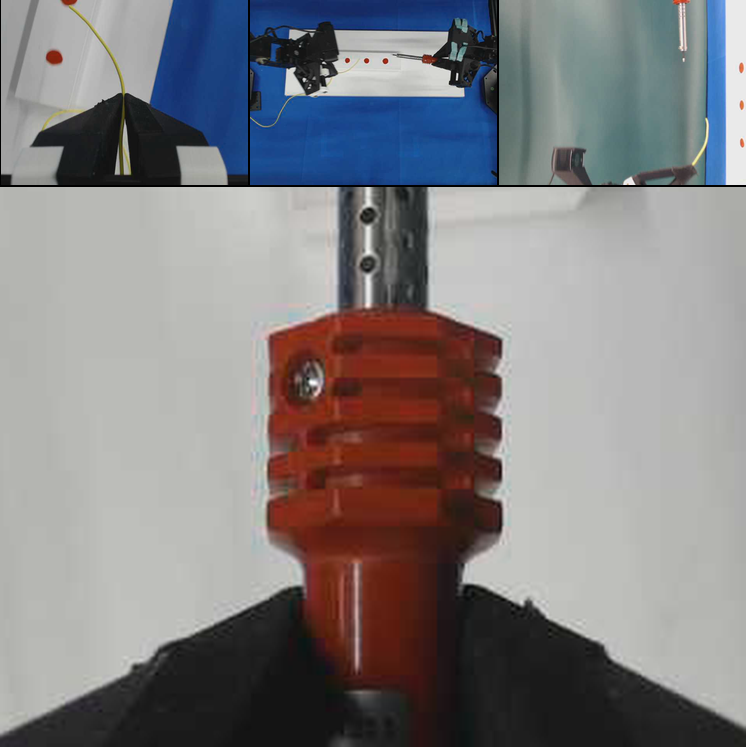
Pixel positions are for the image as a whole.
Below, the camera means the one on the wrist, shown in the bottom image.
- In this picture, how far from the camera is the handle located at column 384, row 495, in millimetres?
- Estimated at 146 millimetres.
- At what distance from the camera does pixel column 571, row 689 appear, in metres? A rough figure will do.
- Roughly 0.11 metres.
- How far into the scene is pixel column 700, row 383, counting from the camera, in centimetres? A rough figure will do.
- Its depth is about 29 centimetres.
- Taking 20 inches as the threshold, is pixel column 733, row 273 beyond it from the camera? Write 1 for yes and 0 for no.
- 0
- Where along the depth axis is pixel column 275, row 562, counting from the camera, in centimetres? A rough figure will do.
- Estimated at 28 centimetres.
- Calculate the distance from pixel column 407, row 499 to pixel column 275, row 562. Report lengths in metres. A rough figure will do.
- Estimated: 0.14 metres.
